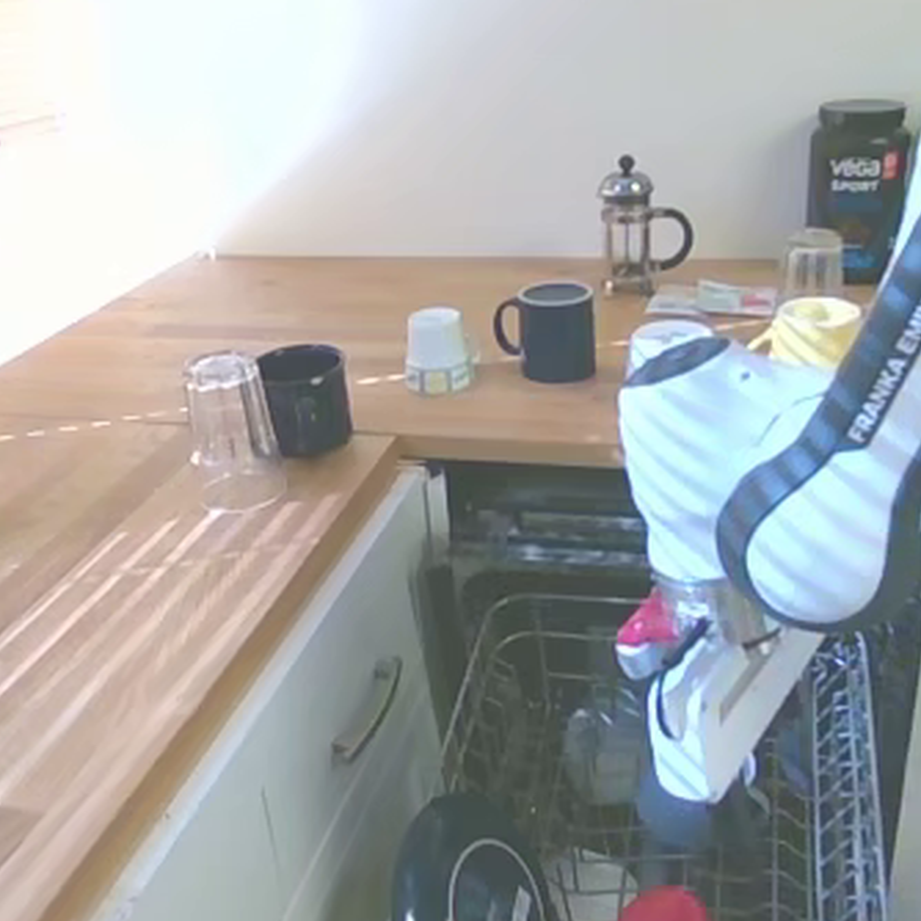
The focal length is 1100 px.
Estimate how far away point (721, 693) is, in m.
0.663
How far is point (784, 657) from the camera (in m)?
0.730
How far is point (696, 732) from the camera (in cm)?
64.3
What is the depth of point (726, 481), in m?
0.641
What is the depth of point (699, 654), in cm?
67.2
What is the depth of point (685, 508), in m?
0.649
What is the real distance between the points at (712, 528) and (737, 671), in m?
0.099
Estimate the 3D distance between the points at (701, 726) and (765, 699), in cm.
8.3
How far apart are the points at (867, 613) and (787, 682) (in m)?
0.214
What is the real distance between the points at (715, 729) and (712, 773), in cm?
2.5
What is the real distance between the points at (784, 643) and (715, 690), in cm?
9.8
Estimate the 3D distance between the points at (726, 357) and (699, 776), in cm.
24.8
